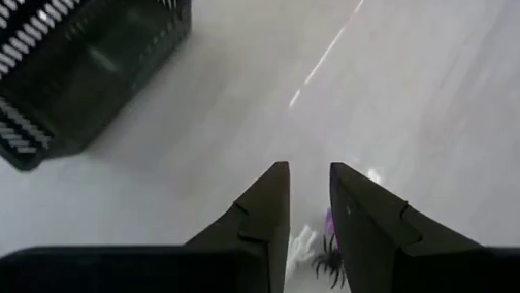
To line the gripper up with the black spider near 326,262, it needs to move 2 cm right.
The TCP, moving up or down in the tool frame to center on the black spider near 326,262, needs to go 11 cm down.
In the gripper's forward direction, the gap from the tips to the black spider near 326,262 measures 8 cm.
